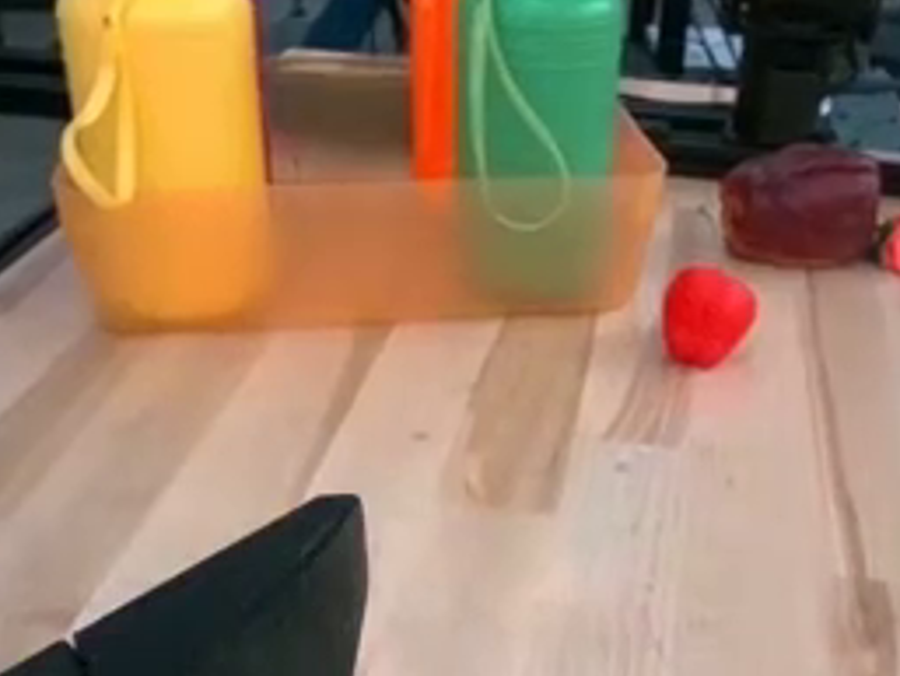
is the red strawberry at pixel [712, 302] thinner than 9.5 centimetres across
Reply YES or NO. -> YES
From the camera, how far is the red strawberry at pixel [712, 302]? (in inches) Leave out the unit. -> 18.8
